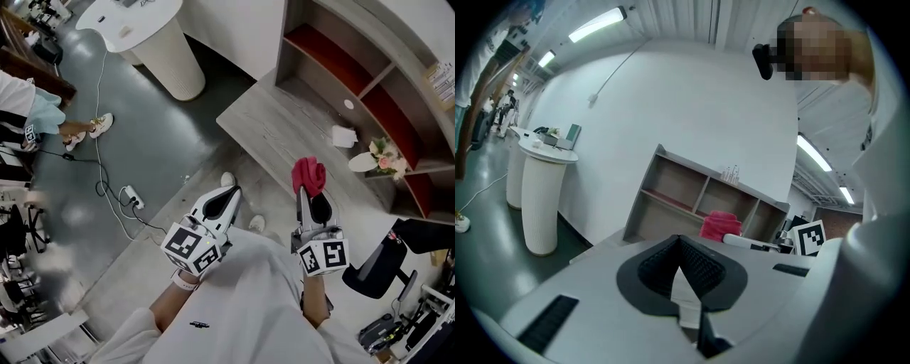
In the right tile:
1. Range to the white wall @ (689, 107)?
699 millimetres
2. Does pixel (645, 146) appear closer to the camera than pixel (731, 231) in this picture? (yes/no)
No
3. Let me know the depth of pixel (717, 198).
655 millimetres
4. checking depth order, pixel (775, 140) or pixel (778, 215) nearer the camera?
Pixel (778, 215)
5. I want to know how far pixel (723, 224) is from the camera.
201 millimetres
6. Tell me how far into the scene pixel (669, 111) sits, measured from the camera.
706 millimetres
